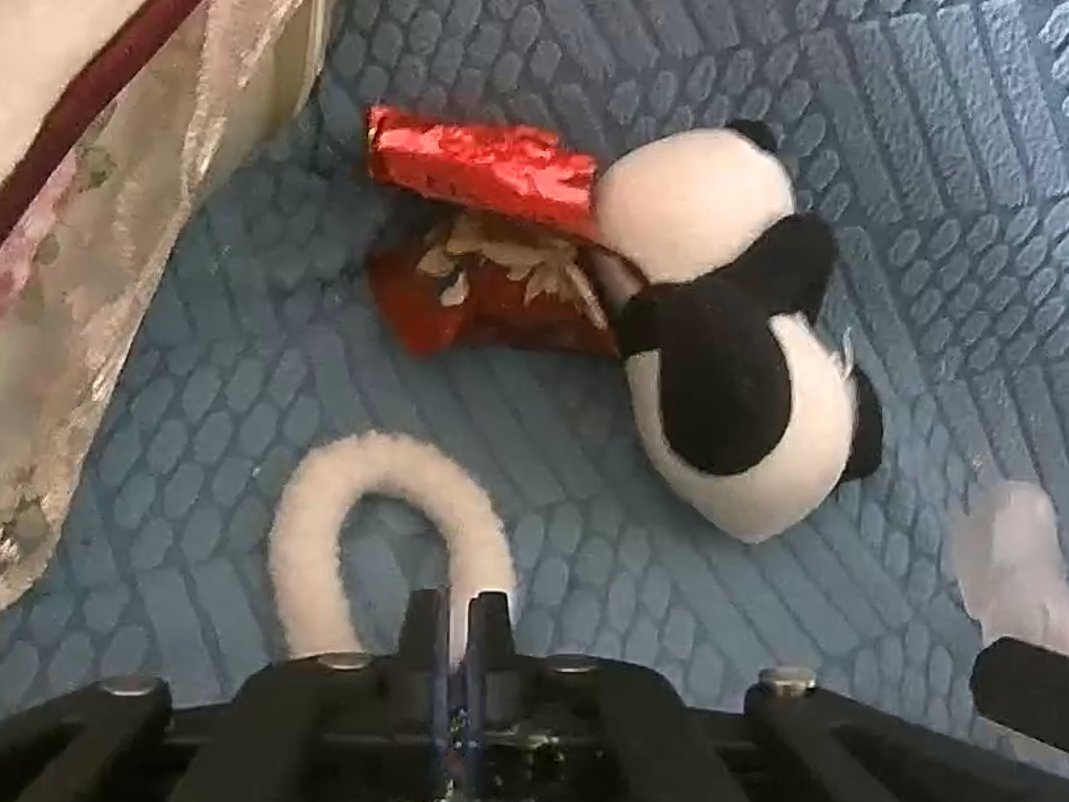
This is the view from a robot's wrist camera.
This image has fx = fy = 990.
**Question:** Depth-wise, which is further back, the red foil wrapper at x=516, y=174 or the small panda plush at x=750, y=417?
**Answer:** The red foil wrapper

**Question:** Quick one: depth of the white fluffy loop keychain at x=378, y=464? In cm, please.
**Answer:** Roughly 21.5 centimetres

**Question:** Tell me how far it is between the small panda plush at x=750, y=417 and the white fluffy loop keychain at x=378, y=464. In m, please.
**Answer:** Roughly 0.081 metres

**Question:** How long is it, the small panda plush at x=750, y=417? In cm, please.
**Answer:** Roughly 10.0 centimetres

